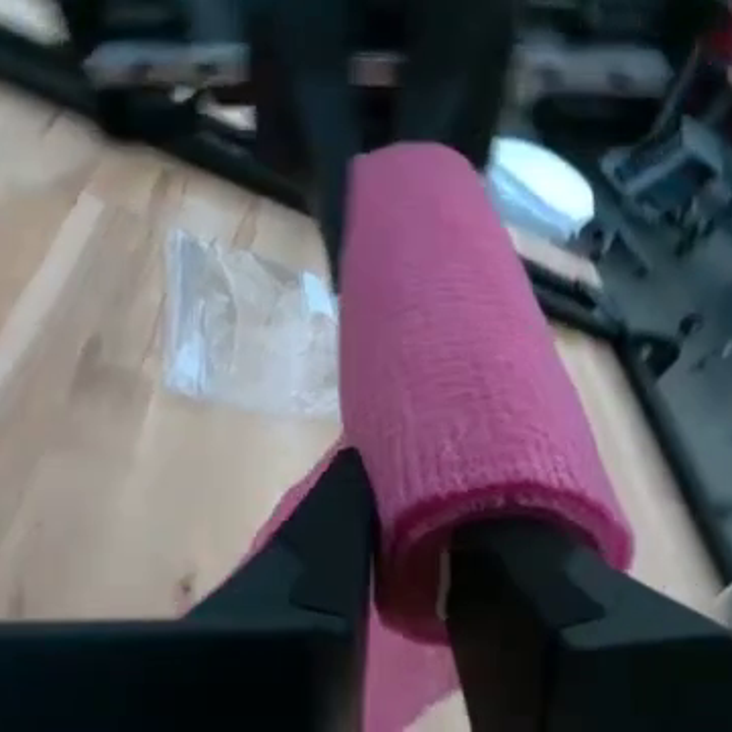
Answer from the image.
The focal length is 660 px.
In this wrist-camera image, is the pink roll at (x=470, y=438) farther from the camera than the plastic wrapper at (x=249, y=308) or closer to it?
closer

gripper right or left of the plastic wrapper?
right

To get to the plastic wrapper, must the pink roll move right or left in the picture?
left

Which vertical direction in the image is the pink roll from the plastic wrapper? Answer up or down.
down

